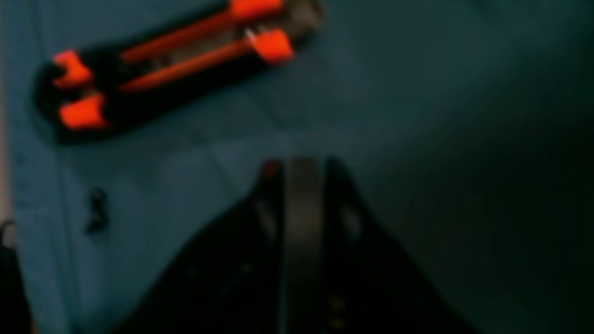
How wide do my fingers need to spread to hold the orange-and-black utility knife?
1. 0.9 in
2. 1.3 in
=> 2. 1.3 in
